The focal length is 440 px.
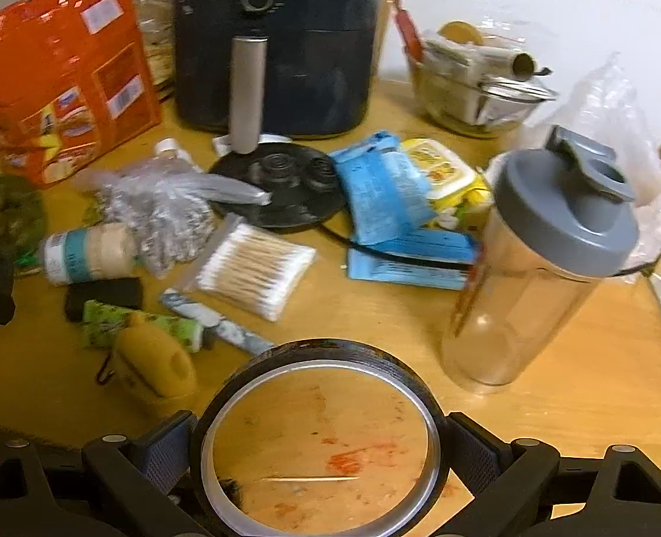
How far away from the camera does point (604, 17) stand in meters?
0.627

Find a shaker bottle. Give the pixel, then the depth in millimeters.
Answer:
(534, 278), 228 millimeters

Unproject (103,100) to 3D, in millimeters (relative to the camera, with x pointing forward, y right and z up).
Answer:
(419, -246, 191)

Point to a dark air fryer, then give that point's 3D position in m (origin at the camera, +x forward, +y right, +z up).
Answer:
(279, 17), at (0.411, -0.051, 0.265)

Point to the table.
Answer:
(534, 431)

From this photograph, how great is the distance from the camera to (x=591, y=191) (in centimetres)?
18.4

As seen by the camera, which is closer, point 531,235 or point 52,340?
point 531,235

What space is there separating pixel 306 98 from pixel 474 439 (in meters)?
0.461

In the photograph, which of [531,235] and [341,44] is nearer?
[531,235]

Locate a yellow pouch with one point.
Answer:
(154, 366)

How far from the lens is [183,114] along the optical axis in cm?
52.4

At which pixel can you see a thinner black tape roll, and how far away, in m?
[321,352], 0.115 m

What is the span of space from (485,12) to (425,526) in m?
0.764

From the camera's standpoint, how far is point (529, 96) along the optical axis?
50.4cm

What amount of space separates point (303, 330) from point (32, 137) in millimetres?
357

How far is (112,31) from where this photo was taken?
0.391 metres

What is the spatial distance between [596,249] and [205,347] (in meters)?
0.268

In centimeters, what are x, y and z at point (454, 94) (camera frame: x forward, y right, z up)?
(53.7, 16.1, 23.1)

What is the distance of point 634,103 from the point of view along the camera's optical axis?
0.424 metres

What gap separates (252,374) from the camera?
114 millimetres

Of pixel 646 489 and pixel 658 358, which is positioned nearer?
pixel 646 489

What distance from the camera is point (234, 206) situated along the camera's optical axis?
40.6cm
